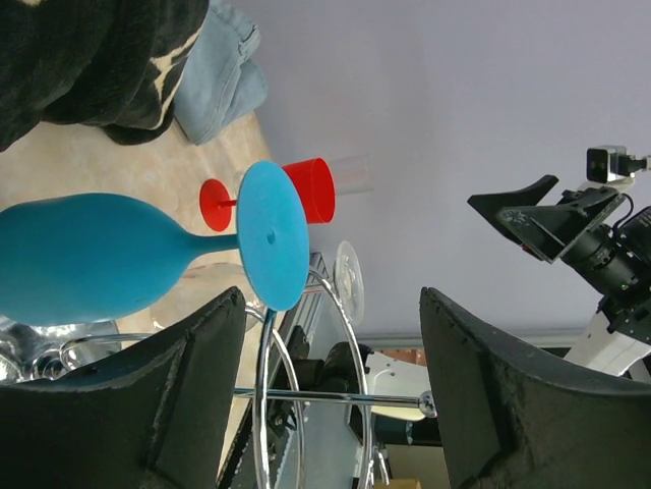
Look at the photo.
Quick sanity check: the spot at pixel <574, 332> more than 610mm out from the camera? Yes
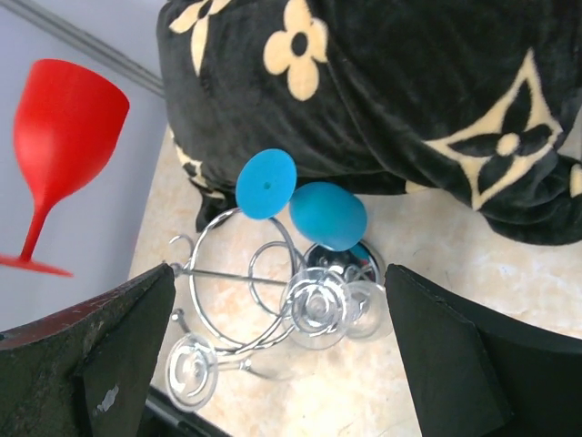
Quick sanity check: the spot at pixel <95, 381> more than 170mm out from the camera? No
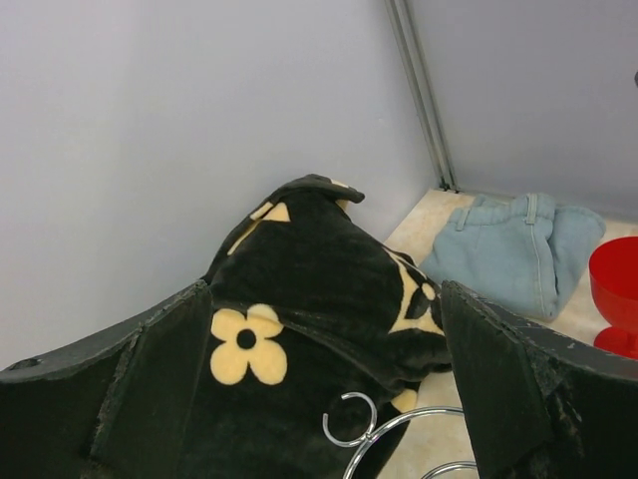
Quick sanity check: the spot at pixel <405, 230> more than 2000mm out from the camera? No
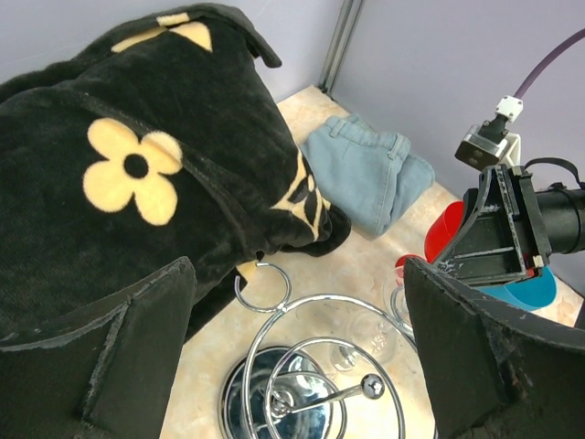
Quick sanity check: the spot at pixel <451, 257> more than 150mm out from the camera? Yes
